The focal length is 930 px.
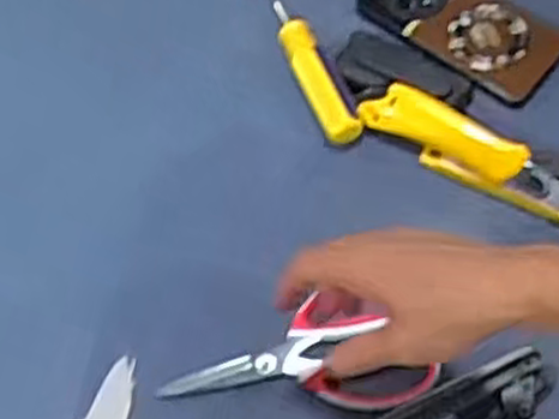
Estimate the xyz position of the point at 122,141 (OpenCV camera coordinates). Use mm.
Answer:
(-122, -53, 730)

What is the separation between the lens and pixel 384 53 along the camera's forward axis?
29.36 inches

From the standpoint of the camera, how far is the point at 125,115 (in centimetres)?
73.1

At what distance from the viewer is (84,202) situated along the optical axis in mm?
730

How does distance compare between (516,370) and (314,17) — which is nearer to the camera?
(516,370)

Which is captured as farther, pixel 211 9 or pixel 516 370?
pixel 211 9

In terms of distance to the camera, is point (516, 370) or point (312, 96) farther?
point (312, 96)

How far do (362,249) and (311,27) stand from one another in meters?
0.316

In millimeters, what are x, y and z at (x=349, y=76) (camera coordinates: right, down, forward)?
(55, -104, 739)

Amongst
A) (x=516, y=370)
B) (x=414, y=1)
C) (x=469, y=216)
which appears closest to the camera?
(x=516, y=370)

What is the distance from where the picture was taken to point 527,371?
61.0 centimetres

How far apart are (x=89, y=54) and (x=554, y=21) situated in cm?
37.3

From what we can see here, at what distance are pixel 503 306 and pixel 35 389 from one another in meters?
0.401

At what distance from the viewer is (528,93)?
727mm

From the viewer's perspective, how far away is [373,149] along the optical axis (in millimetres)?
714

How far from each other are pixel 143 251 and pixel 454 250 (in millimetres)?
322

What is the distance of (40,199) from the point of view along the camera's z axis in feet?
2.390

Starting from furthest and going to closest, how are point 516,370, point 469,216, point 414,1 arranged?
point 414,1 → point 469,216 → point 516,370

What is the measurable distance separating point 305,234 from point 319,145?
0.070m

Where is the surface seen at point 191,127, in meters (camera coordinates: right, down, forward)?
(-0.069, -0.063, 0.735)

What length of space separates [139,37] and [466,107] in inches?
10.32

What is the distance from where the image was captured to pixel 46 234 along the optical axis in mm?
726

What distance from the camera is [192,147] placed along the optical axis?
73.3 cm
